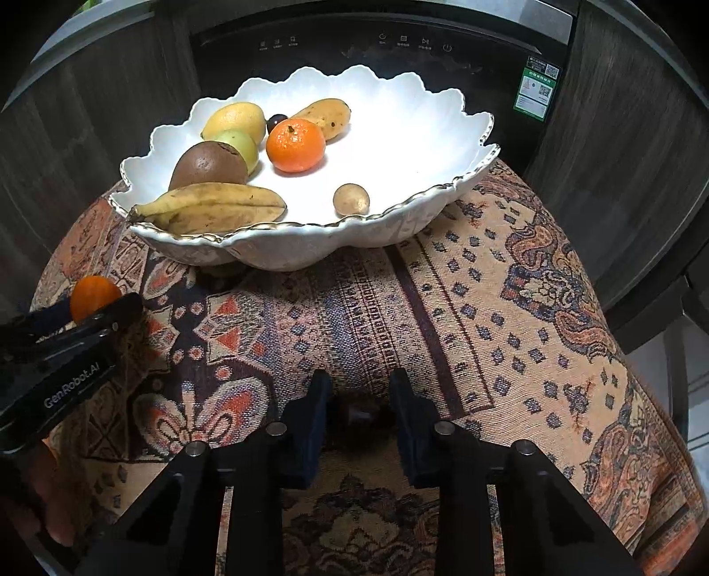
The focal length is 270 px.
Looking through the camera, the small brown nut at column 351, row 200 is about 16.0 cm away.
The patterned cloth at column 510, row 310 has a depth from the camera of 14.6 cm.
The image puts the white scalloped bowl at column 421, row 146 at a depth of 20.2 cm.
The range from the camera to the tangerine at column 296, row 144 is 17.6 cm.
